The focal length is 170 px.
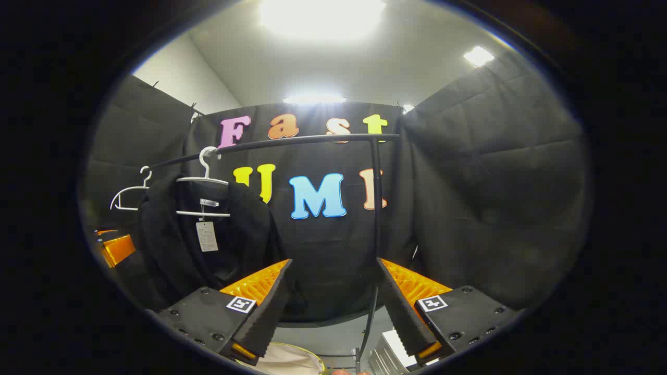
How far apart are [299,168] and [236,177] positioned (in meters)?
0.47

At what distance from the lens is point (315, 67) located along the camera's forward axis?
1962mm

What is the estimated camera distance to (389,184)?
3.756ft

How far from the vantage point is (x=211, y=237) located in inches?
13.43

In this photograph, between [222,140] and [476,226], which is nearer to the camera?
[476,226]

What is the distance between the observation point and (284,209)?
1.05 m

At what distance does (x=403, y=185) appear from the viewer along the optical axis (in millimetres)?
1068

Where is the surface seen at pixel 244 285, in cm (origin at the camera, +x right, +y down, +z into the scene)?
(-6.5, 7.6, 8.8)

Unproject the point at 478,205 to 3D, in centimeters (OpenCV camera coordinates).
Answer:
(66.1, 7.5, 55.9)

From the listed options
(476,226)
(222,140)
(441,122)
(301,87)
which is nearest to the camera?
(476,226)

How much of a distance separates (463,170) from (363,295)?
1167mm

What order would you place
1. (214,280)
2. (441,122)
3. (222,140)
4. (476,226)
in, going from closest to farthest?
(214,280) → (476,226) → (441,122) → (222,140)

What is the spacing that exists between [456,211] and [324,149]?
0.99m

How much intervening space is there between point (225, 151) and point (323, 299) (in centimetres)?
114.5

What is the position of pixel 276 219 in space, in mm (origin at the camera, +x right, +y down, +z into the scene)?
(-383, 202, 1023)

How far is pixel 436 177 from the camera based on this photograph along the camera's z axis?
0.84m

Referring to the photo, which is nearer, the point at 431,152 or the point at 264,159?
the point at 431,152

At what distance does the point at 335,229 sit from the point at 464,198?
2.646 feet

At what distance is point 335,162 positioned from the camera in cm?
118.3

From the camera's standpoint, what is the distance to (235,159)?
106.5 cm

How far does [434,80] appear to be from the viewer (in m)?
1.97

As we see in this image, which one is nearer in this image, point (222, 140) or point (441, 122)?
point (441, 122)

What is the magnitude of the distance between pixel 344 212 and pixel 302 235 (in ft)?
1.07
